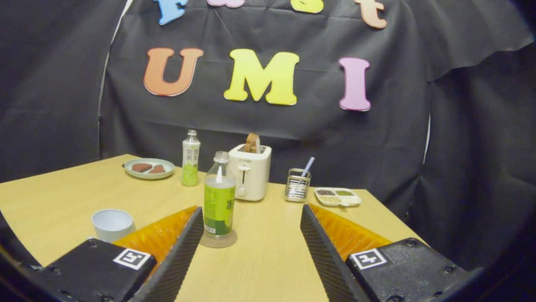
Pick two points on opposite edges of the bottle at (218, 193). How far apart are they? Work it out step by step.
True size ≈ 5.9 cm
Edge pixels: (204, 193), (235, 195)
Size in the image = sqrt((235 - 204)^2 + (195 - 193)^2) = 31 px
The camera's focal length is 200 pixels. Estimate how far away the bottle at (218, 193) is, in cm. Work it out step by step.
Distance from the camera = focal length * true size / size in the image = 200 * 5.9 / 31 = 38.1 cm
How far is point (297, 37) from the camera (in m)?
0.89
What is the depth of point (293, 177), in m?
0.61
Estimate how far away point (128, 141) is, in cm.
96.9
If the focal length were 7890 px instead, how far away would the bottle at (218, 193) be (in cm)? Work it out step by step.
Distance from the camera = focal length * true size / size in the image = 7890 * 5.9 / 31 = 1501.6 cm
